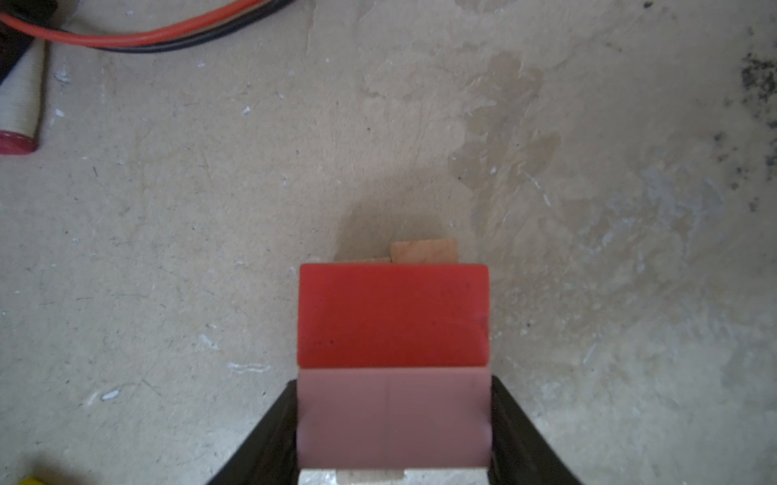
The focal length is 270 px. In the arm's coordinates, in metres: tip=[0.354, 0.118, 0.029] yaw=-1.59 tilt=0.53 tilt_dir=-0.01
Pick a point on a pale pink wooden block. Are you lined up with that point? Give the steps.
Pale pink wooden block: at (378, 418)
Where the gripper would land: (384, 397)
Error right in the image ≈ -0.002 m
Error up in the image ≈ 0.001 m
Image right, in the arm's axes = (cos(yaw), sin(yaw)) = (cos(-1.59), sin(-1.59)) = (-0.019, -1.000)
Image up, in the arm's axes = (-sin(yaw), cos(yaw)) = (1.000, -0.019)
Move = error right × image right + error up × image up = -0.002 × (-0.019, -1.000) + 0.001 × (1.000, -0.019) = (0.001, 0.002) m
Target = tip + move = (0.354, 0.118) + (0.001, 0.002) = (0.355, 0.120) m
Distance to move = √(0.001² + 0.002²) = 0.002 m
Lined up (within 0.02 m)? 0.002 < 0.02, so yes
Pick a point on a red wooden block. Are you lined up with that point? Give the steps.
Red wooden block: at (381, 315)
Where the gripper would land: (384, 397)
Error right in the image ≈ -0.001 m
Error up in the image ≈ 0.028 m
Image right, in the arm's axes = (cos(yaw), sin(yaw)) = (cos(-1.59), sin(-1.59)) = (-0.019, -1.000)
Image up, in the arm's axes = (-sin(yaw), cos(yaw)) = (1.000, -0.019)
Move = error right × image right + error up × image up = -0.001 × (-0.019, -1.000) + 0.028 × (1.000, -0.019) = (0.028, 0.000) m
Target = tip + move = (0.354, 0.118) + (0.028, 0.000) = (0.382, 0.118) m
Distance to move = √(0.028² + 0.000²) = 0.028 m
Lined up (within 0.02 m)? 0.028 ≥ 0.02, so no
